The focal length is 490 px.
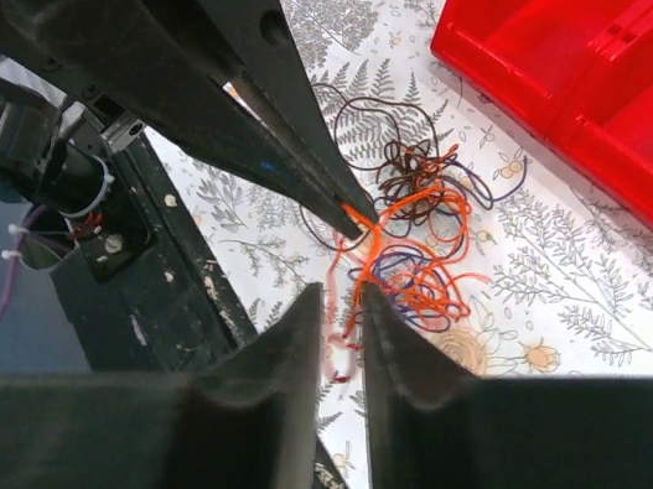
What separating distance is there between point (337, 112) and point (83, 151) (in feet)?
0.91

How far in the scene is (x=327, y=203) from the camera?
0.530 feet

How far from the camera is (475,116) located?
1.227 feet

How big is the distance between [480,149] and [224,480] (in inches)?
14.01

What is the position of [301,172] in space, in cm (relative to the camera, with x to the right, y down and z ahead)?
(-0.8, -2.3, 15.3)

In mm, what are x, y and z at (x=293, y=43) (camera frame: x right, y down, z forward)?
(-9, -55, 133)

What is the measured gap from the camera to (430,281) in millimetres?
347

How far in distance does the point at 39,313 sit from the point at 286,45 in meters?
0.45

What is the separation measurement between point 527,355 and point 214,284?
253 millimetres

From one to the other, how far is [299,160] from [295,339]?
0.07 meters

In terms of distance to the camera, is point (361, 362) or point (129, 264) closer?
point (361, 362)

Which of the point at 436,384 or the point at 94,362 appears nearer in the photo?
the point at 436,384

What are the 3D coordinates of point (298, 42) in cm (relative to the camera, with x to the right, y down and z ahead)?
(-2.7, -19.5, 46.6)

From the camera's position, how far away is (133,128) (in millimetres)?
179

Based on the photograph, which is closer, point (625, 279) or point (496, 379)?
point (496, 379)

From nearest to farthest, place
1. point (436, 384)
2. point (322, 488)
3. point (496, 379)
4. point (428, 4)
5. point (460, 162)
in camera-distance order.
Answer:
point (496, 379), point (436, 384), point (322, 488), point (460, 162), point (428, 4)

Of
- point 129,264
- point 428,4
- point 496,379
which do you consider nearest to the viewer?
point 496,379

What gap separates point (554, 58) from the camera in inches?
14.29

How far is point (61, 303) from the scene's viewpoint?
467 millimetres

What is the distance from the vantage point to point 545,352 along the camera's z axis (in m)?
0.30

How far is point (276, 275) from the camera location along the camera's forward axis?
39.3 cm

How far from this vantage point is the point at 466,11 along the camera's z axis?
352 millimetres

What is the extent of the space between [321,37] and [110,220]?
0.874 ft
